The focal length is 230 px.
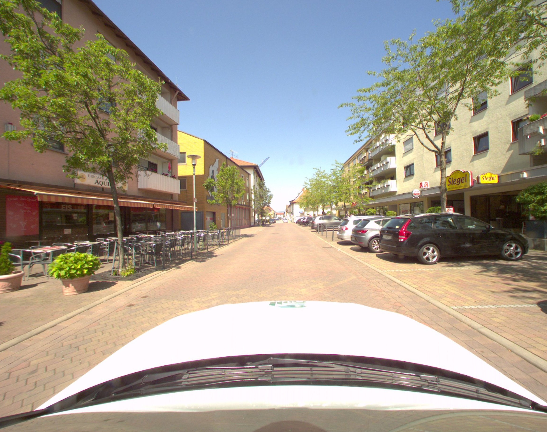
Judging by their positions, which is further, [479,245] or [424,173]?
[424,173]

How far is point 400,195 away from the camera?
21279 millimetres

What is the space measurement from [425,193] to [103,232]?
2262cm

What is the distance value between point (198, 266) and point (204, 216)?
1777 cm

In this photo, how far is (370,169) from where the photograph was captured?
31622mm

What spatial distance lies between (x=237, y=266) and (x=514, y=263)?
821 cm

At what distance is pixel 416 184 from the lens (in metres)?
22.0

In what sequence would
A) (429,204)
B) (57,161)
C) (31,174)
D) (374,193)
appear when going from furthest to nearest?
(374,193) > (429,204) > (57,161) > (31,174)

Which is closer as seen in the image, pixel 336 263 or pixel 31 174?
pixel 336 263

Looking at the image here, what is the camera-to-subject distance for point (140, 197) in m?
14.5

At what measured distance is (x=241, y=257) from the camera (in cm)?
930

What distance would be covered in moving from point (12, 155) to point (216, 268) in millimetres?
9029

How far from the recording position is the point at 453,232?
666cm

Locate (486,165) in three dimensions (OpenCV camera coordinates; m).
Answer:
(13.79, -3.20, 14.04)

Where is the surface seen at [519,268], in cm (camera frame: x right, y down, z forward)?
(647, 136, 569)

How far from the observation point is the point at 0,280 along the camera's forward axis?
5.15m

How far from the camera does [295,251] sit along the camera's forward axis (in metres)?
10.4

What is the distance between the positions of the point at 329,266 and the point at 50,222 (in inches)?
543

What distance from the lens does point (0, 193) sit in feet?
28.4

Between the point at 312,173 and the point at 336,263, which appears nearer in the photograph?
the point at 336,263

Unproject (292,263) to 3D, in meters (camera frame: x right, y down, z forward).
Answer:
(0.65, 1.57, 7.59)

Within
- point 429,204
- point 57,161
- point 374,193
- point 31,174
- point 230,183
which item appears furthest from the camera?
point 374,193

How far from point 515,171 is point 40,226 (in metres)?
21.1
